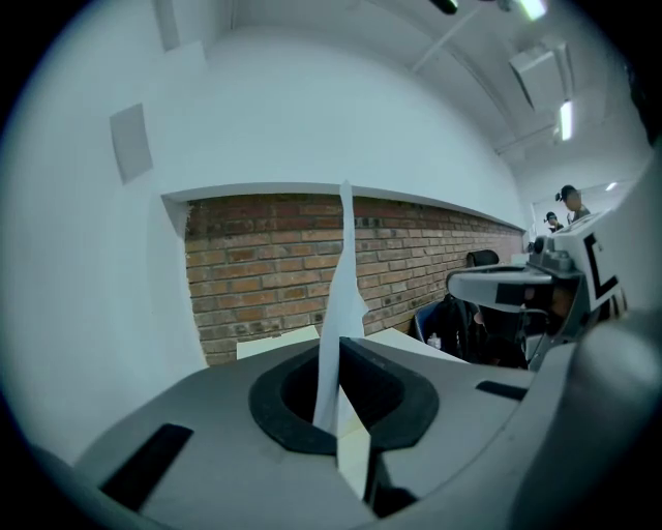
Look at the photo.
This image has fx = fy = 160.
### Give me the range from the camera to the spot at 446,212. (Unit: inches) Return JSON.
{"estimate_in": 39.0}

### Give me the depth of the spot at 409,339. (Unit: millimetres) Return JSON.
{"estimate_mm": 625}

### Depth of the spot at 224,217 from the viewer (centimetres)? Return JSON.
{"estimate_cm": 53.8}

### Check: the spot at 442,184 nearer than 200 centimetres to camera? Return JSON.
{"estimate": true}

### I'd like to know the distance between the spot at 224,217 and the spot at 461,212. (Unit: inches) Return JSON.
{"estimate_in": 64.9}

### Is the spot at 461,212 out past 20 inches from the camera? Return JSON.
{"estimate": true}

